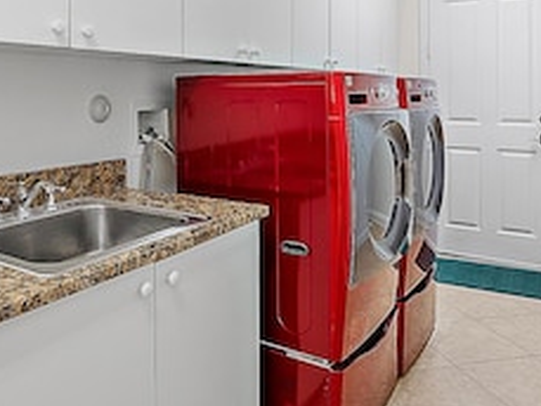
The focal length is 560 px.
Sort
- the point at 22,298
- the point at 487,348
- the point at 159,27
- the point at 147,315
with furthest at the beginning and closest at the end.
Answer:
the point at 487,348 → the point at 159,27 → the point at 147,315 → the point at 22,298

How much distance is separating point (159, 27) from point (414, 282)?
1697mm

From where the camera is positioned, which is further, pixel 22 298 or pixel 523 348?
pixel 523 348

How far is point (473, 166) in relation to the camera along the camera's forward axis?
453cm

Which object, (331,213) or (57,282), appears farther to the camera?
(331,213)

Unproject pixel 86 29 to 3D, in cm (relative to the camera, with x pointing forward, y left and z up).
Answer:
(137, 50, 46)

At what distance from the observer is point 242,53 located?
212 centimetres

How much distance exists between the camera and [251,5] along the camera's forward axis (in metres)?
2.15

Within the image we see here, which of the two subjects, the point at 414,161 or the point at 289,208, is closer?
the point at 289,208

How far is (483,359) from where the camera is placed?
302 cm

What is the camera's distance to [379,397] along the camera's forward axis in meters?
2.41

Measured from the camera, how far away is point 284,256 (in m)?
1.96

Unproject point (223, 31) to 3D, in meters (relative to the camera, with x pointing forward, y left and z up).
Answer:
(1.99, 0.19, 0.64)

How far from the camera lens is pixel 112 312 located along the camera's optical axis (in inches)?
49.1

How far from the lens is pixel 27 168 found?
5.63ft

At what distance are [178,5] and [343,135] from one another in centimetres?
67

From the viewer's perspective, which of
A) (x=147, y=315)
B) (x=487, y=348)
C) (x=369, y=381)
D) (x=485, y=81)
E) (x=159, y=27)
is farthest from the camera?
(x=485, y=81)

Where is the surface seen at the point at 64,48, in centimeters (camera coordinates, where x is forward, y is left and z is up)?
(135, 54, 41)

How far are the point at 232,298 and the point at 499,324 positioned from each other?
2.17 m

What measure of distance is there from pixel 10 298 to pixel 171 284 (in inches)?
19.8

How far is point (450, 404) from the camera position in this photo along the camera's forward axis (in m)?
2.60

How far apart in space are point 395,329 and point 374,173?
793mm

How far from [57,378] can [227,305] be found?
67 cm
